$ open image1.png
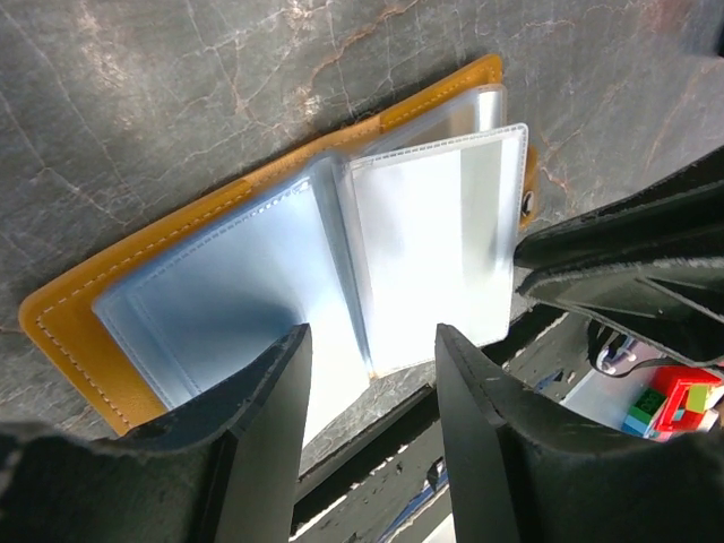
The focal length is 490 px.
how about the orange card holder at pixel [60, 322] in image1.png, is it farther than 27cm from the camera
no
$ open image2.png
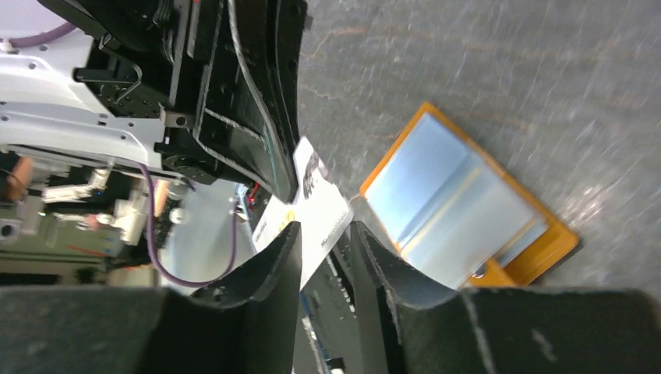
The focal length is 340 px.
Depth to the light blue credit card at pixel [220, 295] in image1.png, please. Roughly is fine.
The light blue credit card at pixel [220, 295] in image1.png sits about 13cm away.
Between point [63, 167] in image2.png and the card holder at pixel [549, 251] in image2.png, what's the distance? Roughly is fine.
Estimated: 87cm.
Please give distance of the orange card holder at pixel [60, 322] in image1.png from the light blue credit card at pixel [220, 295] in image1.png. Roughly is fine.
approx 4cm
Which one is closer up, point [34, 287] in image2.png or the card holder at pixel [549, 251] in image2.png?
Going with point [34, 287] in image2.png.
